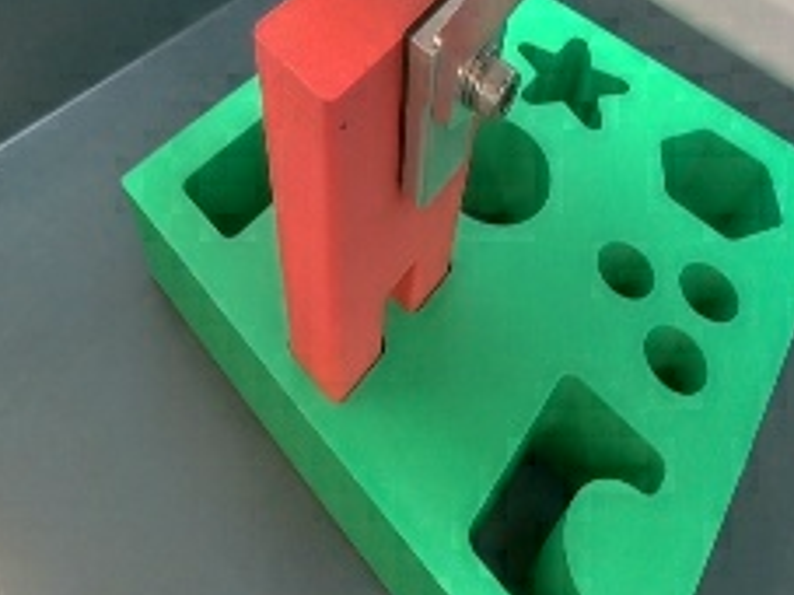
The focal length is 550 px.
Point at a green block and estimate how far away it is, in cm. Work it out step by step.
Position in the image: (543, 460)
Edges: (313, 489), (774, 136)
Size in the image = sqrt((774 - 313)^2 + (489 - 136)^2) = 581 px
Real size ≈ 24.2 cm
Depth = focal length * real size / size in the image = 550 * 24.2 / 581 = 22.9 cm
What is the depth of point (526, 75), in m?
0.27
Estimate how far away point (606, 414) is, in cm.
18.8
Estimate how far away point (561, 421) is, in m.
0.21
